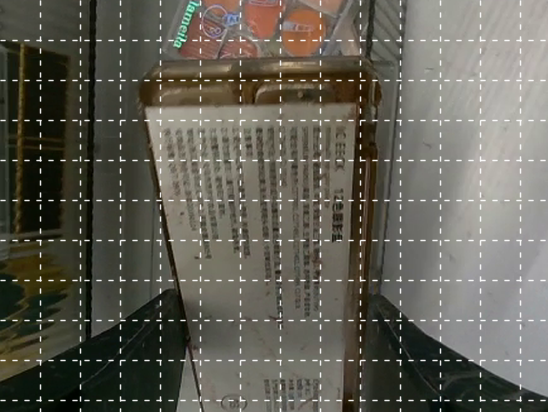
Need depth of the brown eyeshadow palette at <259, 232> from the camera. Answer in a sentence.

The depth of the brown eyeshadow palette at <259, 232> is 12.4 centimeters.

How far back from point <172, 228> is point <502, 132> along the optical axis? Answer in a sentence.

From the viewpoint, point <502, 132> is farther than point <172, 228> by approximately 6.4 centimeters.

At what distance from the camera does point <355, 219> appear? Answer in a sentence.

From the lens, point <355, 219> is about 12.0 centimeters away.

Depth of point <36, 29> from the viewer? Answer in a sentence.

Measured from the camera, point <36, 29> is 18.2 centimeters away.

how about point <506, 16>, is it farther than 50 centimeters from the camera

Nope.

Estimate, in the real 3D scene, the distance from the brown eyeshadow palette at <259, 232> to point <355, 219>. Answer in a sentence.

Measured point to point, the brown eyeshadow palette at <259, 232> and point <355, 219> are 2.4 centimeters apart.

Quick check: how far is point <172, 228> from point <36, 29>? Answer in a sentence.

Measured point to point, point <172, 228> and point <36, 29> are 10.5 centimeters apart.

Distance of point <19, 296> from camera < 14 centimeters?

Nope.

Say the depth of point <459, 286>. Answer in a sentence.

From the lens, point <459, 286> is about 20.0 centimeters away.

